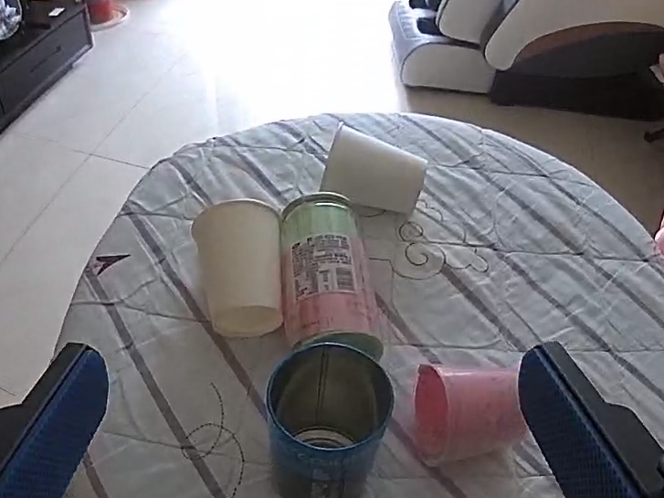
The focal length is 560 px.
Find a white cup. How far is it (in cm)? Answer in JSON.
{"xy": [237, 237], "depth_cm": 41.6}
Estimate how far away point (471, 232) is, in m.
0.52
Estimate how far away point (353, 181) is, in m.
0.49
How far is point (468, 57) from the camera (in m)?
1.89
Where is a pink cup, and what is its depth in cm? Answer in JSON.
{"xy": [466, 410], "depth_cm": 32.2}
